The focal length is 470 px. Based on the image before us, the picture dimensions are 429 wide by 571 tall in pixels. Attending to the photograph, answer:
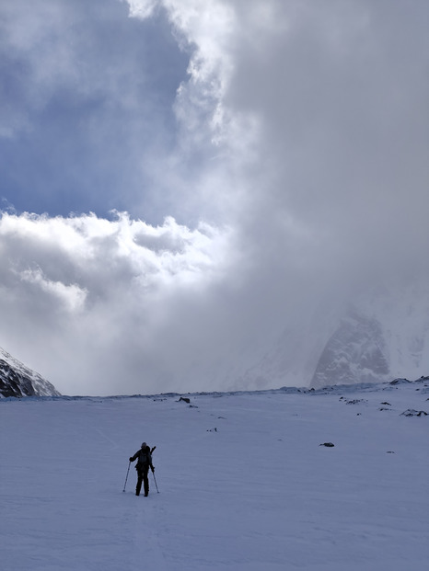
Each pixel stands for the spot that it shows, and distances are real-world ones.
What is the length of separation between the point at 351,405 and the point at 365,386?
2032 cm

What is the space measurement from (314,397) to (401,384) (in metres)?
16.1

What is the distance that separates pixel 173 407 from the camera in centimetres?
4400

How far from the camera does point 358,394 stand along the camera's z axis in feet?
173

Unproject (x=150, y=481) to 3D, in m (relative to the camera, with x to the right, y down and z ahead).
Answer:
(-2.63, 8.07, 19.53)

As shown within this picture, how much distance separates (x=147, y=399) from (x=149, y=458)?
37496mm

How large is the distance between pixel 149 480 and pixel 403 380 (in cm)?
5354

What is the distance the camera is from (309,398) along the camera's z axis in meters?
50.1

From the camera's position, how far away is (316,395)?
5378cm

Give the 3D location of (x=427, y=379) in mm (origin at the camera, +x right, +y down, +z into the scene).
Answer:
(28206, 12428, 62844)

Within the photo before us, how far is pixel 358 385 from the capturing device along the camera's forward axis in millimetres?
65125

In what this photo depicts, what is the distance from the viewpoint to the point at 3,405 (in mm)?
43406

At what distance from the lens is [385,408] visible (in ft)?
132

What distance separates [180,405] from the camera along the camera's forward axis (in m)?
45.8

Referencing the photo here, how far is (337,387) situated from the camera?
66.7m

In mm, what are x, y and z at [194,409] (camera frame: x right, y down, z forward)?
(-1778, 11165, 42656)

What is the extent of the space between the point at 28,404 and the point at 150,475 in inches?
1174
